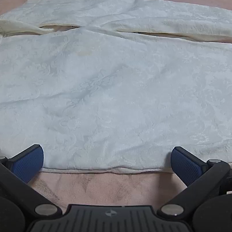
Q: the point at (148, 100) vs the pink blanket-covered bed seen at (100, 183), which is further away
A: The point at (148, 100)
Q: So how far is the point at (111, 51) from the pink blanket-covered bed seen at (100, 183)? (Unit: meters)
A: Approximately 0.158 meters
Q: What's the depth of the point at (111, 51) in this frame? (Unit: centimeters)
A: Approximately 24.5 centimeters
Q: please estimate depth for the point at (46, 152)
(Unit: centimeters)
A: Approximately 15.2 centimeters
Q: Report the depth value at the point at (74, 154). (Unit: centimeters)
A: Approximately 15.3 centimeters
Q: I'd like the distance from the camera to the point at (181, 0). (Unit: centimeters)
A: Approximately 45.0 centimeters
